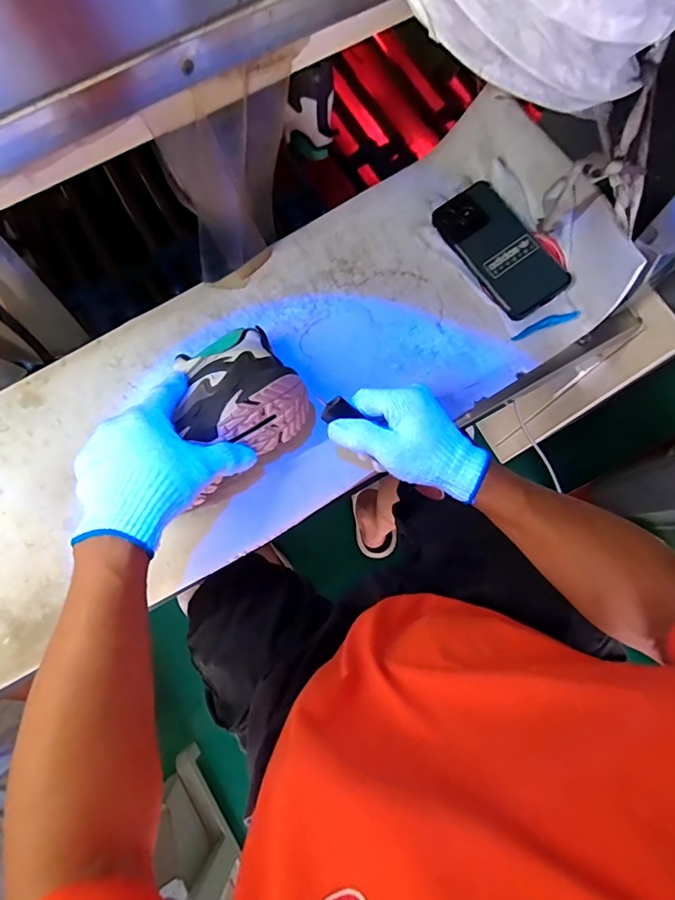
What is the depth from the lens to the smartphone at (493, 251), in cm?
56.1
